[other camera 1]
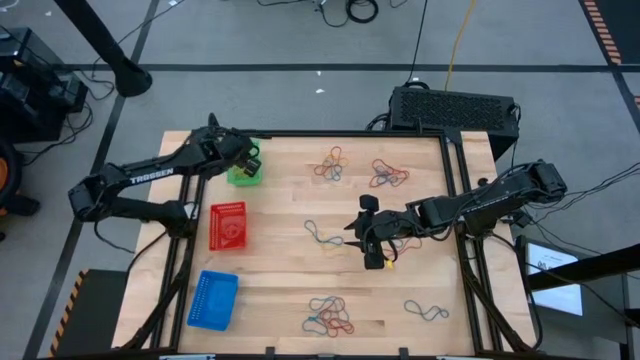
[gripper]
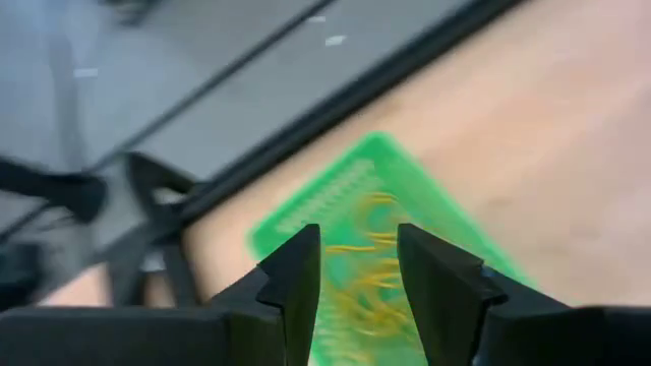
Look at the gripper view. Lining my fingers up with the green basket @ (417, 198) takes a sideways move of 4.9cm right.
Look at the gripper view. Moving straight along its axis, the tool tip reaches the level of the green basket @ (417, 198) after 10.6cm.
